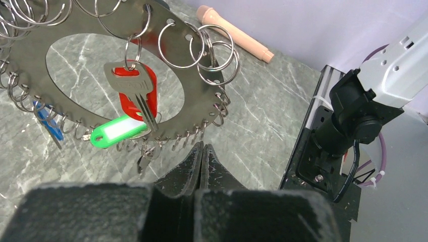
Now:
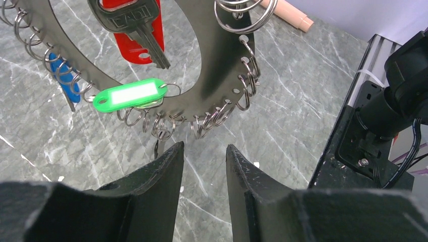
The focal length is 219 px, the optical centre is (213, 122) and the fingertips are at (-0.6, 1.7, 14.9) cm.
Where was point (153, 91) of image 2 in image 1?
[141, 122]
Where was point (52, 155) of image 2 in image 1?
[26, 186]
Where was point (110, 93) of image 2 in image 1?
[103, 130]
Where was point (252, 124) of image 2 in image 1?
[222, 147]
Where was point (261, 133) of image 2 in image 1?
[230, 155]
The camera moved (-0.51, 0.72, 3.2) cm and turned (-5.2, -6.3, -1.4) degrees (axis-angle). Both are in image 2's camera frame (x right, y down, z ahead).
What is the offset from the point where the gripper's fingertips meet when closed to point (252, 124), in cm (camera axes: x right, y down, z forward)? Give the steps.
In image 1: (222, 147)
Lens distortion: small
Without the rotation = (222, 147) rotated by (5.2, 6.3, 1.4) degrees = (246, 128)
Disparity in x = 246 - 252 = -6 px, too small to triangulate
Depth by eye ~ 33.5 cm
Right of the camera = (x - centre x) * depth / focal length = (252 - 213) * 33.5 / 219 = 6.0 cm
Down from the camera = (y - centre y) * depth / focal length = (124 - 122) * 33.5 / 219 = 0.3 cm
From the fingertips = (right, down, depth) - fingertips = (6.0, 0.3, 33.5) - (-0.6, 1.7, 14.9) = (6.6, -1.4, 18.6) cm
Between the fingers? no
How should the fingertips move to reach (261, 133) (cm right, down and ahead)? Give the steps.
In image 1: (230, 155)
Lens distortion: small
Without the rotation = (230, 155) rotated by (5.2, 6.3, 1.4) degrees = (254, 136)
Disparity in x = 254 - 261 = -7 px, too small to triangulate
Depth by eye ~ 32.8 cm
Right of the camera = (x - centre x) * depth / focal length = (261 - 213) * 32.8 / 219 = 7.2 cm
Down from the camera = (y - centre y) * depth / focal length = (133 - 122) * 32.8 / 219 = 1.6 cm
From the fingertips = (right, down, depth) - fingertips = (7.2, 1.6, 32.8) - (-0.6, 1.7, 14.9) = (7.8, -0.1, 17.9) cm
Between the fingers? no
